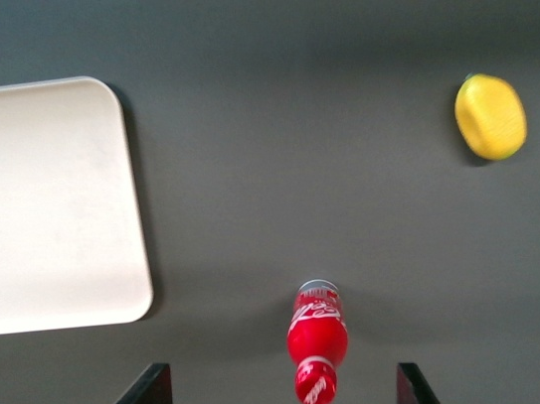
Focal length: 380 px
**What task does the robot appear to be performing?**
The robot appears to be reaching for the red bottle in order to pick it up.

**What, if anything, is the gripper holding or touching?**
The gripper does not appear to be holding or touching anything.

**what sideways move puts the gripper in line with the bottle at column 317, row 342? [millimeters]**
right: 19 mm

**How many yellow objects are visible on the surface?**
One yellow object

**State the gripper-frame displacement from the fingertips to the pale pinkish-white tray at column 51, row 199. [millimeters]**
left: 259 mm, then up: 63 mm, then forward: 256 mm

